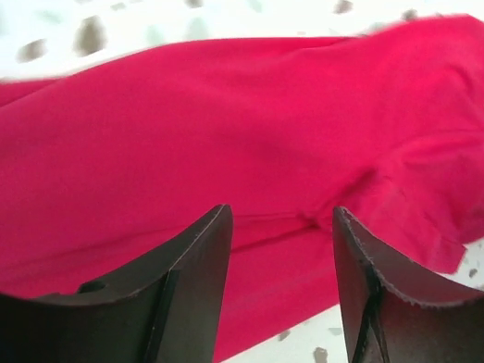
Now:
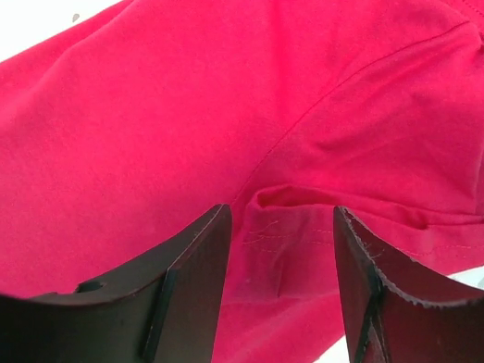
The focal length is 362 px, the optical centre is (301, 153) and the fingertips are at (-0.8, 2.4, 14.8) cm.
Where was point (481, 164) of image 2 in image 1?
[474, 209]
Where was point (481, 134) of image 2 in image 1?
[483, 189]
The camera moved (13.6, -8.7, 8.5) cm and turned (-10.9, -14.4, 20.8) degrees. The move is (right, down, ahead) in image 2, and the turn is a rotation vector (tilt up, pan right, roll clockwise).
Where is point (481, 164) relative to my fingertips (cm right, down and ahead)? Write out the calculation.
In image 1: (474, 209)
Lens distortion: small
With the camera's turn undone = (474, 209) rotated by (10.9, 14.4, -20.8) degrees = (601, 49)
Disparity in x = 601 - 481 = 120 px
Pixels from centre = 601 - 301 = 300 px
Depth = (focal length * move right - pixels from centre * move ahead) / disparity = (362 * 13.6 - 300 * 8.5) / 120 = (4923.2 - 2550) / 120 = 2373.2 / 120 = 19.8 cm
Right of the camera ~ 10.0 cm
Down from the camera ~ 0.6 cm
From the fingertips = (right, down, depth) - fingertips = (10.0, 0.6, 19.8) - (-0.8, 2.4, 14.8) = (10.8, -1.8, 5.0) cm
Between the fingers? no
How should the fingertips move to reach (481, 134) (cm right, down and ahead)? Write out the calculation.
In image 1: (483, 189)
Lens distortion: small
With the camera's turn undone = (483, 189) rotated by (10.9, 14.4, -20.8) degrees = (607, 21)
Disparity in x = 607 - 481 = 126 px
Pixels from centre = 607 - 301 = 306 px
Depth = (focal length * move right - pixels from centre * move ahead) / disparity = (362 * 13.6 - 306 * 8.5) / 126 = (4923.2 - 2601) / 126 = 2322.2 / 126 = 18.4 cm
Right of the camera ~ 9.3 cm
Down from the camera ~ -0.9 cm
From the fingertips = (right, down, depth) - fingertips = (9.3, -0.9, 18.4) - (-0.8, 2.4, 14.8) = (10.1, -3.3, 3.6) cm
Between the fingers? no
